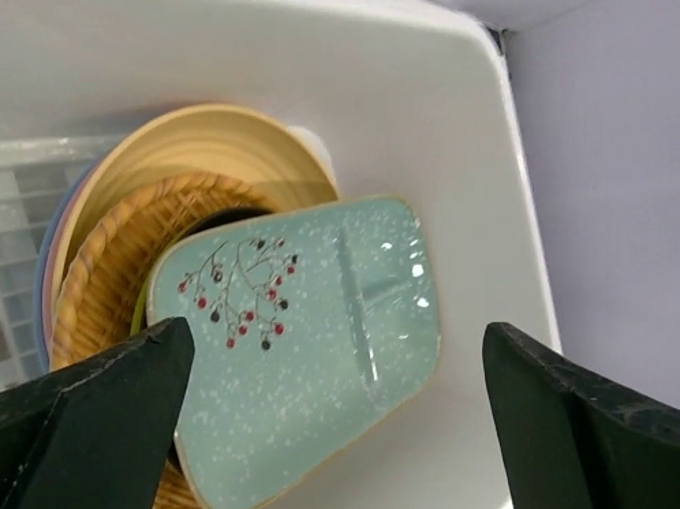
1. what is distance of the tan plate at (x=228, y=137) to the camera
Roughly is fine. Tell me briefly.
Along the camera's viewing axis, the tan plate at (x=228, y=137) is 29 cm out.
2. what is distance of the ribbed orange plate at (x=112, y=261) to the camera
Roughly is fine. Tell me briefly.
Along the camera's viewing axis, the ribbed orange plate at (x=112, y=261) is 24 cm out.
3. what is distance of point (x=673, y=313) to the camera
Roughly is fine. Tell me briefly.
Along the camera's viewing axis, point (x=673, y=313) is 66 cm out.
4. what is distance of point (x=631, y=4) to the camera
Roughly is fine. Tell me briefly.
Along the camera's viewing axis, point (x=631, y=4) is 65 cm out.
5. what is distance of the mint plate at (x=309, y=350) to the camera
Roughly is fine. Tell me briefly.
Along the camera's viewing axis, the mint plate at (x=309, y=350) is 30 cm out.
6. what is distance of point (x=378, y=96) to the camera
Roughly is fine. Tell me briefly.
Along the camera's viewing axis, point (x=378, y=96) is 35 cm out.
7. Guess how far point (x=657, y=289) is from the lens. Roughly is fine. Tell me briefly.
The estimated depth of point (x=657, y=289) from the camera is 67 cm.
